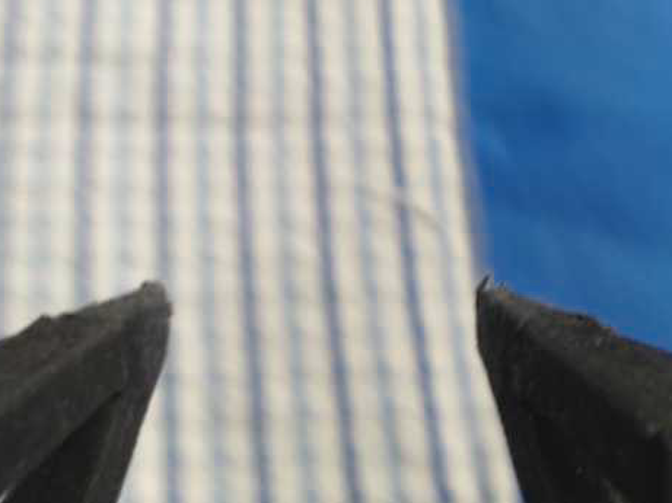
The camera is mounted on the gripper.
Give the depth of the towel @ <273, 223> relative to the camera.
About 308 mm.

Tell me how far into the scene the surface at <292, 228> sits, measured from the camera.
About 309 mm.

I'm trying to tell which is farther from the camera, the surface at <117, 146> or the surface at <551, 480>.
The surface at <117, 146>.

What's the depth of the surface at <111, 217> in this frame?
About 302 mm.

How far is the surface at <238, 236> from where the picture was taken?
About 305 mm.

